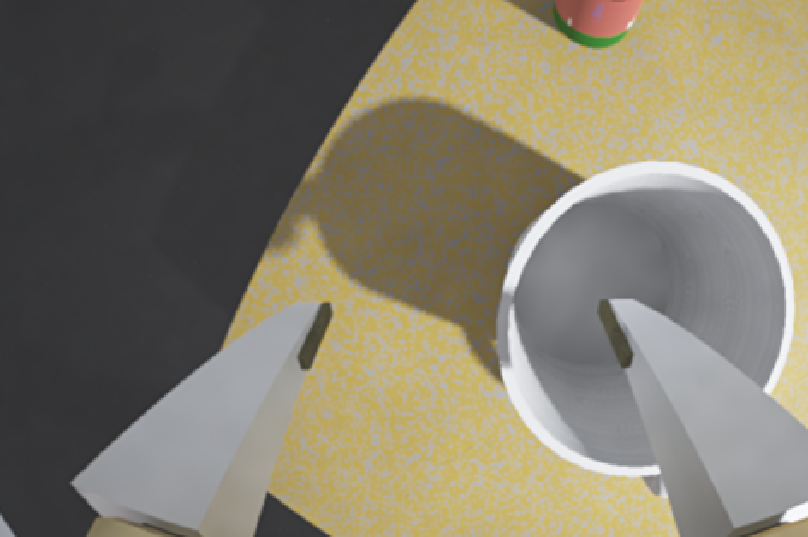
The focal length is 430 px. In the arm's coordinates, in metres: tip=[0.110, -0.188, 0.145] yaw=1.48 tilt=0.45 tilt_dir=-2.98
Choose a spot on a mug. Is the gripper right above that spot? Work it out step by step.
Mug: pixel (654, 264)
Where the gripper would land: (490, 272)
Offset right in the image: about 0.087 m
Offset up in the image: about 0.005 m
Image right, in the arm's axes = (cos(yaw), sin(yaw)) = (cos(1.48), sin(1.48)) = (0.091, 0.996)
Image up, in the arm's axes = (-sin(yaw), cos(yaw)) = (-0.996, 0.091)
Move = offset right * image right + offset up * image up = 0.087 * (0.091, 0.996) + 0.005 * (-0.996, 0.091) = (0.003, 0.087) m
Target = tip + move = (0.110, -0.188) + (0.003, 0.087) = (0.113, -0.101) m
Length of the move = sqrt(0.003^2 + 0.087^2) = 0.087 m
Lined up (within 0.02 m)? 0.087 >= 0.02, so no
